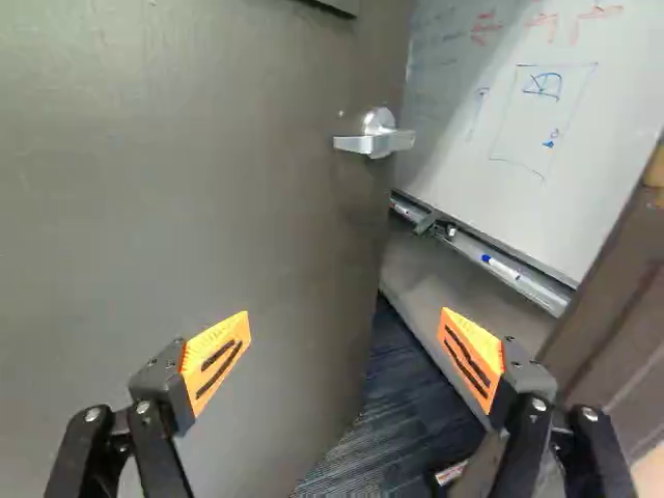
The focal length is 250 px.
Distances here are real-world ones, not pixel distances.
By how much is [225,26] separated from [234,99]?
0.06 m

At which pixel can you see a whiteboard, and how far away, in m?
(498,145), 0.686 m

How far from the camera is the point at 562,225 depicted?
0.57 m

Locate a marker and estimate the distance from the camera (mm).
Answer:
[500,268], 698 mm

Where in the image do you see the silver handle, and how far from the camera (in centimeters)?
(374, 140), 35.2 centimeters

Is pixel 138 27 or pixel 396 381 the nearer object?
pixel 138 27

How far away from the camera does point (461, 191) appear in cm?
82.9

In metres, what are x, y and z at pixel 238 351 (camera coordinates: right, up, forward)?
(-0.070, -0.063, 0.168)

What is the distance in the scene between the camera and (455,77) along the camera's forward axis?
779 millimetres

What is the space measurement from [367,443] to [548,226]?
90.8cm

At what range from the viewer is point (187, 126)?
23.3cm

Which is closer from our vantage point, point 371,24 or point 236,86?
point 236,86

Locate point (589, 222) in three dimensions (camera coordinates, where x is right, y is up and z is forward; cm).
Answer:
(53.3, 7.8, 52.4)

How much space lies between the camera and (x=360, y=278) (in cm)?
59.6

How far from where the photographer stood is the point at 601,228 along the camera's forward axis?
507 millimetres

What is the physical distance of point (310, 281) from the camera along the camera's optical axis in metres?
0.47

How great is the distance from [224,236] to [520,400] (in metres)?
0.31

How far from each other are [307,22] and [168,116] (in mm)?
195

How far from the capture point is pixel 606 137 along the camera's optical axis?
18.70 inches

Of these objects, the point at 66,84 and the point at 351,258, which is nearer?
the point at 66,84
